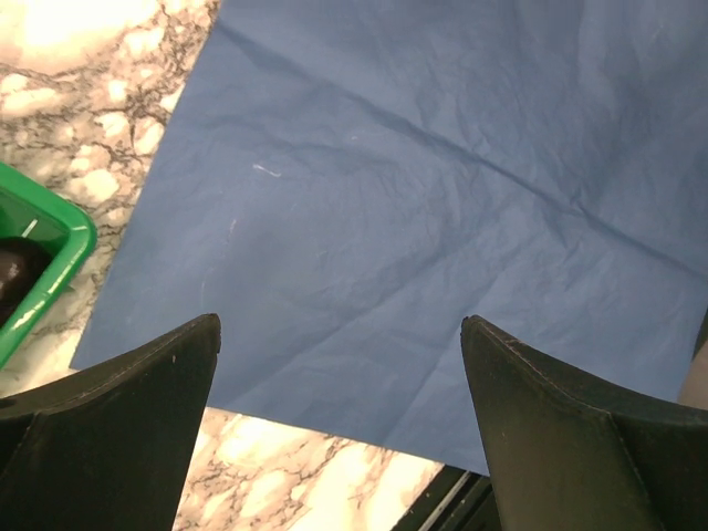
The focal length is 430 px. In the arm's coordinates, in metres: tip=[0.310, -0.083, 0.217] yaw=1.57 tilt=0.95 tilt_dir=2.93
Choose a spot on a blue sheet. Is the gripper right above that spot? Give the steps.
Blue sheet: at (420, 188)
Spot straight below the gripper: (275, 306)
Error right in the picture ≈ 0.123 m
Error up in the picture ≈ 0.100 m
Picture right, in the arm's axes = (cos(yaw), sin(yaw)) = (cos(1.57), sin(1.57)) = (0.001, 1.000)
Picture up, in the arm's axes = (-sin(yaw), cos(yaw)) = (-1.000, 0.001)
Move = error right · picture right + error up · picture up = 0.123 · (0.001, 1.000) + 0.100 · (-1.000, 0.001) = (-0.100, 0.123) m
Goal = tip + move = (0.310, -0.083) + (-0.100, 0.123) = (0.210, 0.040) m
Length of the move = √((-0.100)² + 0.123²) = 0.159 m
Lined up (within 0.02 m)? 0.159 ≥ 0.02, so no
